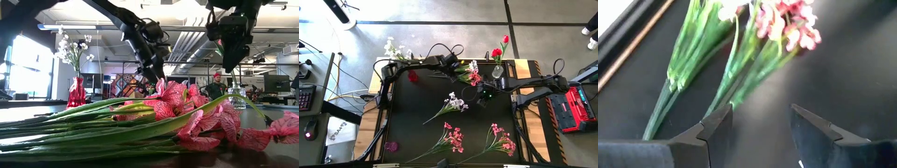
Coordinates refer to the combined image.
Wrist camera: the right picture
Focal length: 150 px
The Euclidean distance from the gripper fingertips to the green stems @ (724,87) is 0.087 m.
